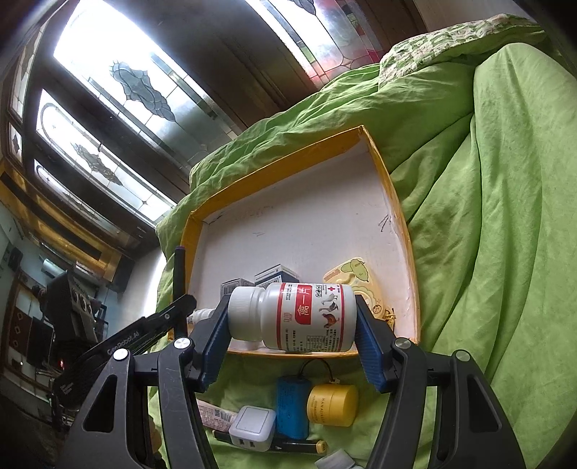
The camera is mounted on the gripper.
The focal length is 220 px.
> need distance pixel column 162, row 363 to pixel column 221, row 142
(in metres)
1.175 metres
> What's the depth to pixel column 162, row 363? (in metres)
0.061 metres
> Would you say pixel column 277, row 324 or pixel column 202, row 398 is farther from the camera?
pixel column 202, row 398
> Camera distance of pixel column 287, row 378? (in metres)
0.188 metres
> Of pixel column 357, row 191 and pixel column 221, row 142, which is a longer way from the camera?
pixel column 221, row 142
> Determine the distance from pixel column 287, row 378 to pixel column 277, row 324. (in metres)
0.132 metres
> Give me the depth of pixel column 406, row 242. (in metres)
0.154 metres
